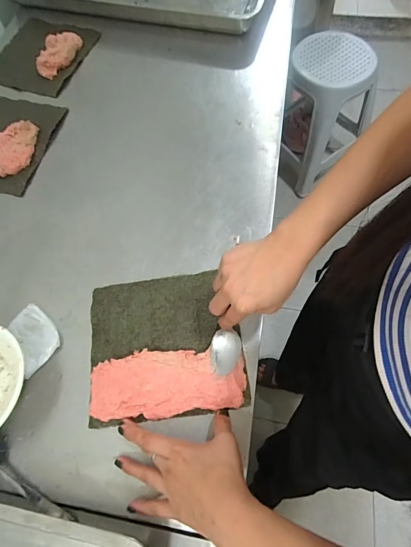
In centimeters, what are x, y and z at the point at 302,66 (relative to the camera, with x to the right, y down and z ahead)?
(31.5, -67.3, 106.7)

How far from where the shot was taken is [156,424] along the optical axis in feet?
1.299

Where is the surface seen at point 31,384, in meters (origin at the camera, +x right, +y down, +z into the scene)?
(-0.221, 0.140, 0.426)

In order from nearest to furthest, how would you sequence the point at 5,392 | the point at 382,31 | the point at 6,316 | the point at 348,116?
the point at 5,392 < the point at 6,316 < the point at 348,116 < the point at 382,31

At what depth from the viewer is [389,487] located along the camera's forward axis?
0.444 metres

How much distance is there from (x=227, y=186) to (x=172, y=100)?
0.716 ft

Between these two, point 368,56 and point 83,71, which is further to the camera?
point 368,56

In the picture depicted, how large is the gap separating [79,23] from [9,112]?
0.872ft

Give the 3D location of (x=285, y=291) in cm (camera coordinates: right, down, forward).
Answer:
(8.1, 1.8, 33.7)

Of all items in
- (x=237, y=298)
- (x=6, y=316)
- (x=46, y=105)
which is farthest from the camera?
(x=46, y=105)

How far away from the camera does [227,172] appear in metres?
0.535

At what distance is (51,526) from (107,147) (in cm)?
52.0

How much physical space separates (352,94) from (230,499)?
1.198 metres

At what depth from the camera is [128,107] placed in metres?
0.610

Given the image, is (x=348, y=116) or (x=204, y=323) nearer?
(x=204, y=323)

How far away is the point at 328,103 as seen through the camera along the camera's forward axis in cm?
108.5

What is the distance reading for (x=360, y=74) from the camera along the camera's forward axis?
1.036 m

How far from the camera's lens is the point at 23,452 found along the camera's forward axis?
395 mm

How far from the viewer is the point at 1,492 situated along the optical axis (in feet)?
1.253

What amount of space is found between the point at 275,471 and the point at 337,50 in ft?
4.346

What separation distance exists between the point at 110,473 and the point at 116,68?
684 mm

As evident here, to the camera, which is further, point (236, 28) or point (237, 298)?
point (236, 28)

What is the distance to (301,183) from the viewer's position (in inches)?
54.55
